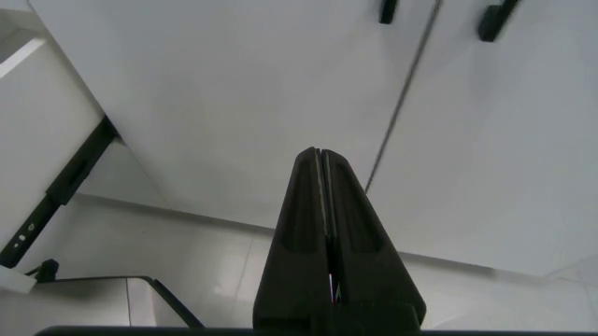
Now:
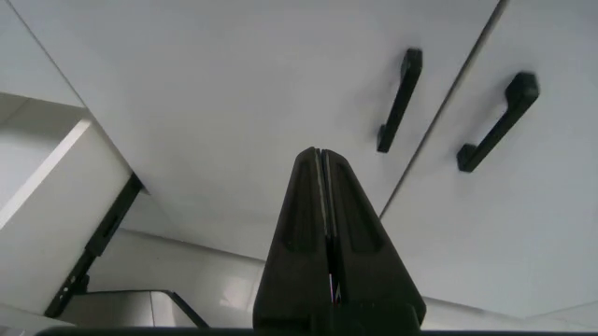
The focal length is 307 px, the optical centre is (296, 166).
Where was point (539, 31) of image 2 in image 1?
out of view
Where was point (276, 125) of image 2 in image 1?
[262, 23]
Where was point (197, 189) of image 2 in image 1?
[179, 135]
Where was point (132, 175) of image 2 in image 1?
[103, 118]
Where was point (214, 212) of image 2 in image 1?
[199, 166]
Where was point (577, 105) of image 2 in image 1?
out of view
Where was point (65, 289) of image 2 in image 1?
[22, 238]
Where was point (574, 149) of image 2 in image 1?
out of view
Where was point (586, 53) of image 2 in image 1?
out of view
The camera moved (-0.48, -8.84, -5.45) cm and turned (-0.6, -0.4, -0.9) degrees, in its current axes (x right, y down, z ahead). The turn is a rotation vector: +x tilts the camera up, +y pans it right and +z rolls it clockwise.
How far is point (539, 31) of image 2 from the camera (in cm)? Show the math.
Match in image 1: out of view, so can't triangulate
Estimated depth: about 18.6 cm
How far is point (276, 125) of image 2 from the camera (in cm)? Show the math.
Match in image 1: (262, 23)
Lens distortion: small
Without the rotation = (262, 23) rotated by (0.6, 0.4, 0.9) degrees = (266, 19)
Parallax in y = 19 - 125 = -106 px
Pixels from centre = 19 - 166 = -147 px
Depth = (focal length * move down - pixels from centre * move ahead) / parallax = (307 * (-8.84) - (-147) * (-5.45)) / (-106) = (-2713.88 - 801.15) / (-106) = -3515.03 / (-106) = 33.2 cm
